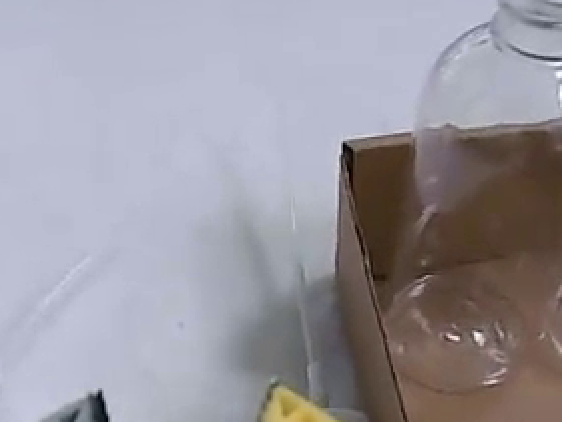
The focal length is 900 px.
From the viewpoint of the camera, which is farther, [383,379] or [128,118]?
[128,118]

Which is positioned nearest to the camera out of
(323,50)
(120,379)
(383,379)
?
(383,379)

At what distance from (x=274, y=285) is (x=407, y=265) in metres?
0.043

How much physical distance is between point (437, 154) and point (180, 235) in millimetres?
109

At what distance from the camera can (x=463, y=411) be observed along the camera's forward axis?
0.791 ft

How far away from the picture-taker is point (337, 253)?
25.7 cm

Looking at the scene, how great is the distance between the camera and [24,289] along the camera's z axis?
0.268 metres

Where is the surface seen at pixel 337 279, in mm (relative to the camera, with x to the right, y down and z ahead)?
(16, 20, 262)

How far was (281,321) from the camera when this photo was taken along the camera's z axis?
0.857 feet

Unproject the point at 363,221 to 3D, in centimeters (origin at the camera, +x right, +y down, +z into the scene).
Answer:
(2.2, 0.3, 24.8)

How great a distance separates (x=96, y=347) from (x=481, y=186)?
11.8 centimetres

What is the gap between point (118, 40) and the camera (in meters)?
0.350

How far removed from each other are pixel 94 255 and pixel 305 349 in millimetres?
73

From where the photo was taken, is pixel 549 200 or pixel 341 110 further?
pixel 341 110

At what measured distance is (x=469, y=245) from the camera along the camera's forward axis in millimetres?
229

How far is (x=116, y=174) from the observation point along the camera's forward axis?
30.1 centimetres

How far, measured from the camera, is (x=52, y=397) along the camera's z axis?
24.3cm
